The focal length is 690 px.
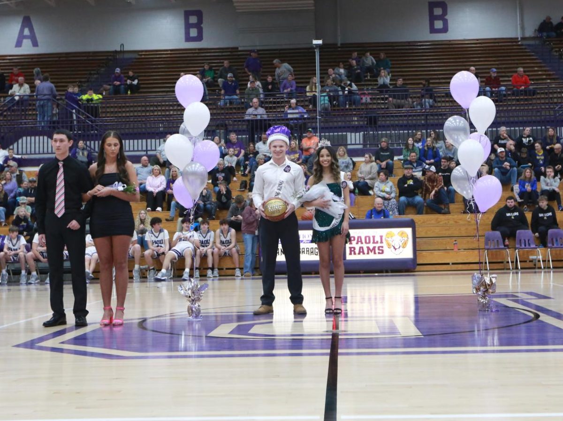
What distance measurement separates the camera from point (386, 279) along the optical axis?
12570 mm

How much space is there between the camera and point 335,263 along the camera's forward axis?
686 cm

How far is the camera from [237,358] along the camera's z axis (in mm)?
4492

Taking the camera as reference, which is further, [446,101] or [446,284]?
[446,101]

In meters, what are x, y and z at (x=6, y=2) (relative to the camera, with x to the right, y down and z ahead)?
(-11.13, -8.42, 27.86)

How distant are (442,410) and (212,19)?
28.3m

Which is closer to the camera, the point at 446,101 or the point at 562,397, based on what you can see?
the point at 562,397

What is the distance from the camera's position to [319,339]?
5.23 m

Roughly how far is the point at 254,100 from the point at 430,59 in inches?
380

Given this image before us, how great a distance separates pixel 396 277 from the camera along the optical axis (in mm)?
13453

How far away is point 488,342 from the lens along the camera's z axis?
4875mm

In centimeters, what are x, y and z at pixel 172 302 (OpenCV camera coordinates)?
(-141, 119, 892)

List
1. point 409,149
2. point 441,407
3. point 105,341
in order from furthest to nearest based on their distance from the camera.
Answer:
point 409,149
point 105,341
point 441,407

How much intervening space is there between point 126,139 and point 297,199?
1470 cm

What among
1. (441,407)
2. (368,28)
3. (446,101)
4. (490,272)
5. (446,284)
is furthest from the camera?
(368,28)

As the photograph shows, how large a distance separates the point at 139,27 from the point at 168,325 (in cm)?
2562

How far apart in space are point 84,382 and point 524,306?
4975 millimetres

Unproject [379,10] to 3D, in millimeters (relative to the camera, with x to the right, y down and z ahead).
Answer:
(4147, -8451, 29000)

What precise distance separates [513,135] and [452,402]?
59.6 feet

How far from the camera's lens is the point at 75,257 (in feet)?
20.6

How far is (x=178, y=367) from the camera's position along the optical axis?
13.8ft

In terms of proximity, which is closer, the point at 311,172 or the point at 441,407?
the point at 441,407

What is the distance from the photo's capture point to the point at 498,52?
2719cm
